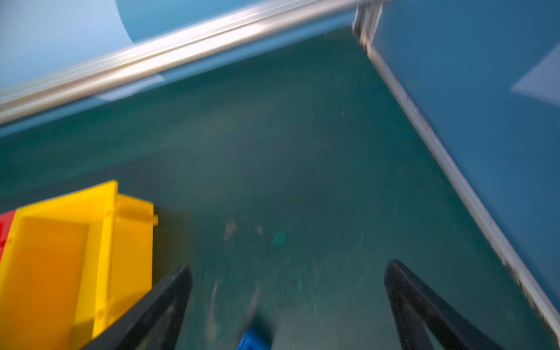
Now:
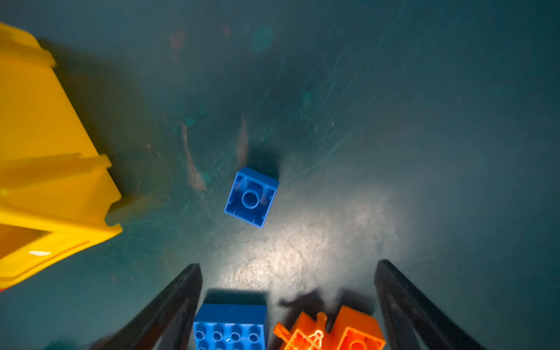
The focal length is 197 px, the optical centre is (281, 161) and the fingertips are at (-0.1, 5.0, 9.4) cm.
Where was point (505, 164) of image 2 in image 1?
out of view
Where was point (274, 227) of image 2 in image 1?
out of view
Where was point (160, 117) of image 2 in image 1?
[204, 271]
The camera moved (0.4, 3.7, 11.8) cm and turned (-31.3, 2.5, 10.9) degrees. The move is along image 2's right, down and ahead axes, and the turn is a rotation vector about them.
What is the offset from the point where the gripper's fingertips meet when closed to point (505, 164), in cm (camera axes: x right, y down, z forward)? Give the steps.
Match in image 1: out of view, so can't triangulate
Estimated depth: about 14.8 cm
Right of the camera = (x - centre x) * depth / focal length = (505 - 281) * 14.8 / 197 = 16.8 cm
Down from the camera = (y - centre y) * depth / focal length = (164 - 161) * 14.8 / 197 = 0.2 cm
From the fingertips = (right, down, depth) - fingertips = (16.8, 0.2, 14.8) - (-0.1, 5.0, 9.4) = (16.9, -4.8, 5.4) cm
Between the fingers? no
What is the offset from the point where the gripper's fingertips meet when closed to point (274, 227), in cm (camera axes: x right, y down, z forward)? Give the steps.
Match in image 1: out of view, so can't triangulate
Estimated depth: about 17.2 cm
Right of the camera: about -0.6 cm
Down from the camera: about 5.4 cm
From the fingertips = (right, down, depth) - fingertips = (-0.6, 5.4, 17.2) - (-0.1, 5.0, 9.4) = (-0.5, 0.4, 7.8) cm
Between the fingers? no
